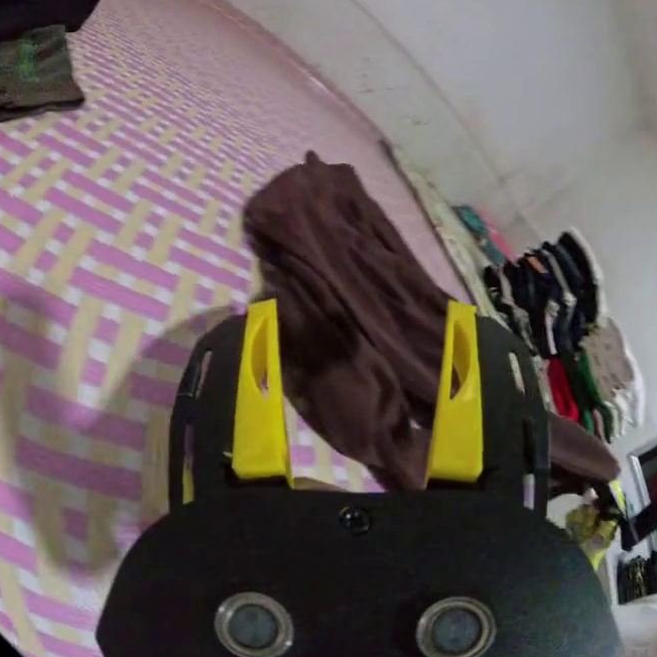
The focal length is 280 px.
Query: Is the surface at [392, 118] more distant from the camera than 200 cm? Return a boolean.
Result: False
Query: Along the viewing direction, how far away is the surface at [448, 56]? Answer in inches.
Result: 40 in
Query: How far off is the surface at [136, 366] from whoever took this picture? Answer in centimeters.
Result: 13 cm
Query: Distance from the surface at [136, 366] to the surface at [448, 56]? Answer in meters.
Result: 1.93 m
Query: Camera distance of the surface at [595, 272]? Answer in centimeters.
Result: 73 cm
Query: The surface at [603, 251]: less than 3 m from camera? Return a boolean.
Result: True
